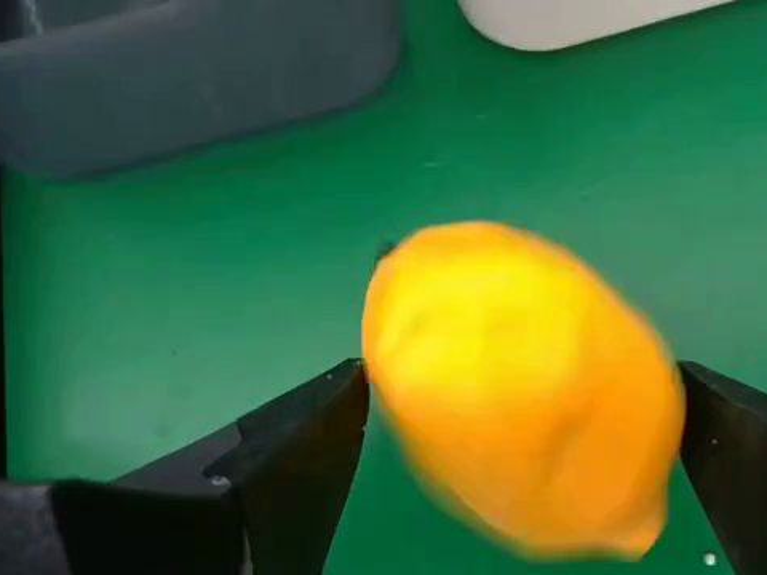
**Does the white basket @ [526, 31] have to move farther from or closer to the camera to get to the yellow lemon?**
Closer.

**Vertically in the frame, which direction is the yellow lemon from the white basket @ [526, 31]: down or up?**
Down.

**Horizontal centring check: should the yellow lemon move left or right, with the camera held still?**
Left.

